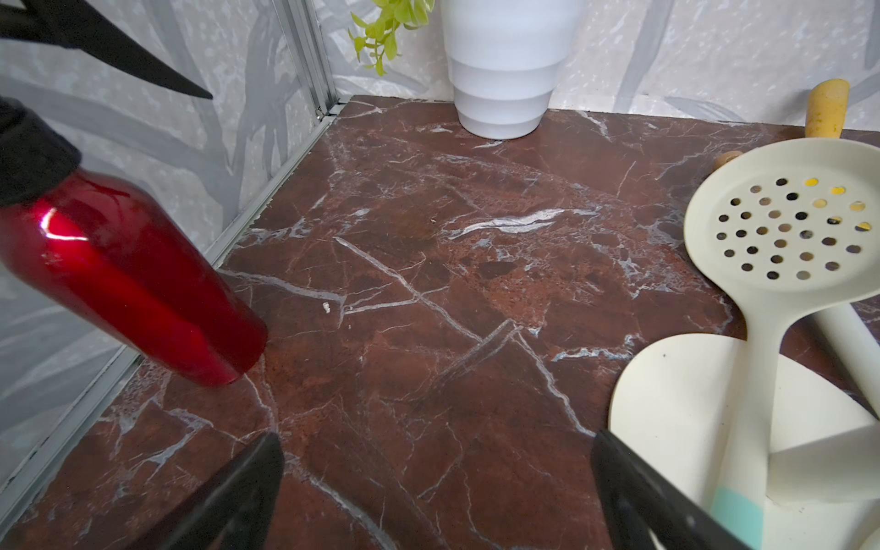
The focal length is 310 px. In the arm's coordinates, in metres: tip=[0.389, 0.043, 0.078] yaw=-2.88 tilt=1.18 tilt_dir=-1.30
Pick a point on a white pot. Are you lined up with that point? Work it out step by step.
White pot: at (505, 39)
Where the gripper would land if lowered straight down: (443, 486)
Offset right in the image ≈ 0.056 m
Offset up in the image ≈ 0.264 m
Image right, in the arm's axes = (cos(yaw), sin(yaw)) = (cos(-2.88), sin(-2.88)) = (-0.966, -0.259)
Image up, in the arm's axes = (-sin(yaw), cos(yaw)) = (0.259, -0.966)
Move = offset right · image right + offset up · image up = 0.056 · (-0.966, -0.259) + 0.264 · (0.259, -0.966) = (0.014, -0.270) m
Goal = tip + move = (0.389, 0.043) + (0.014, -0.270) = (0.403, -0.227) m
Length of the move = √(0.014² + (-0.270)²) = 0.270 m
Lined up (within 0.02 m)? 0.270 ≥ 0.02, so no
